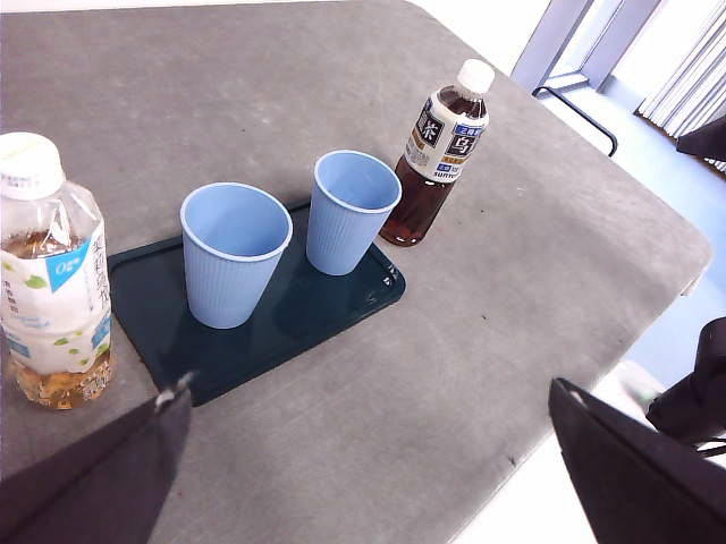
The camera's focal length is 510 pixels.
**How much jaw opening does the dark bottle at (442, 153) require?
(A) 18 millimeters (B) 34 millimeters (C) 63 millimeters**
(C)

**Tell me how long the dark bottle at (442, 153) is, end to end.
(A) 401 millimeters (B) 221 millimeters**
(B)

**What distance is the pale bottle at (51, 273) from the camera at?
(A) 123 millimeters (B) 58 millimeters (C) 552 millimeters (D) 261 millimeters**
(D)

